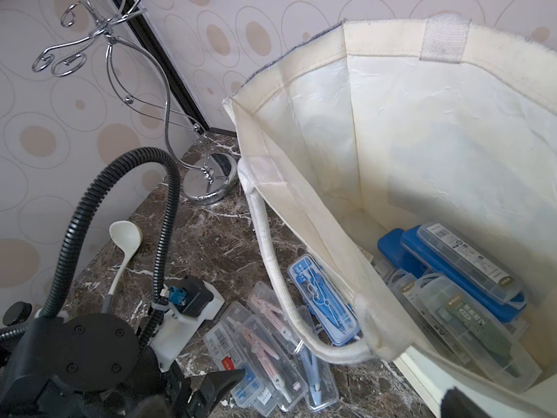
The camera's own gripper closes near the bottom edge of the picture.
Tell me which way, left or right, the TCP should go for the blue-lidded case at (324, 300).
Right
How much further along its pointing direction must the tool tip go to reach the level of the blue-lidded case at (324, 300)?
29.8 cm
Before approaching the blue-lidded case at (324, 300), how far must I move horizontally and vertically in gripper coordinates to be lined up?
3.2 cm right, then 17.9 cm down
